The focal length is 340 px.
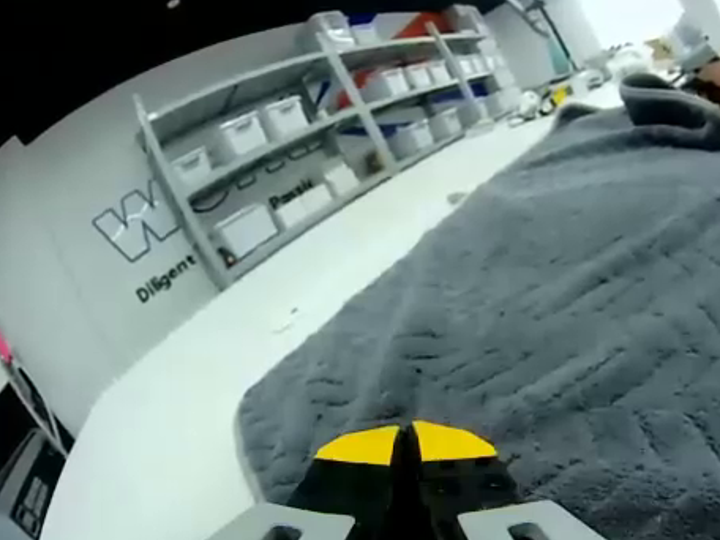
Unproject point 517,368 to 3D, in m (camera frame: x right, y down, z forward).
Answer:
(0.060, 0.039, 0.116)

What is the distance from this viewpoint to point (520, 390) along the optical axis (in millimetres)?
105

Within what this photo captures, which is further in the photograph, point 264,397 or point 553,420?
point 264,397

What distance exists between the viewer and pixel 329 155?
2964 millimetres

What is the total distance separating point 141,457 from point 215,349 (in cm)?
19.3

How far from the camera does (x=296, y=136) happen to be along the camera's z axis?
2.085m

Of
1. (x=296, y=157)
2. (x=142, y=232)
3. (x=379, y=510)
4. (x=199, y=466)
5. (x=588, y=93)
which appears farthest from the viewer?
(x=296, y=157)

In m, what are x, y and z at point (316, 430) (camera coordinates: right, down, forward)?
(-0.022, 0.075, 0.145)

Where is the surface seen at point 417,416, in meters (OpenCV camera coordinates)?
(0.022, 0.057, 0.122)

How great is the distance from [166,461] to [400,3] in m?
4.891

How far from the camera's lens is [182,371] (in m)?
0.417

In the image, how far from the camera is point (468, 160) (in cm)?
71.9

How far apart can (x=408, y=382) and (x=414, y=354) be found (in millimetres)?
18

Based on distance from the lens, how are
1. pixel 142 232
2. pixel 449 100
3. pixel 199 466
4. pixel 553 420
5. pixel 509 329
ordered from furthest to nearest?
pixel 449 100
pixel 142 232
pixel 199 466
pixel 509 329
pixel 553 420

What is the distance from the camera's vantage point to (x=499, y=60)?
12.923 ft

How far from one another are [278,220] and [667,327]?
2460 mm

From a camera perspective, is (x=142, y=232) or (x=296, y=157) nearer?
(x=142, y=232)

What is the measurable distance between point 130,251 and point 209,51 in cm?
187.6

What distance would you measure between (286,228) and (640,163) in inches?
91.08

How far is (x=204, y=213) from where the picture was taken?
2.380 meters

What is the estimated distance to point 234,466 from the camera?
0.566 feet

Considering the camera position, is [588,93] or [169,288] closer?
[588,93]

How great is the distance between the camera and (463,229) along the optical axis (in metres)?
0.269
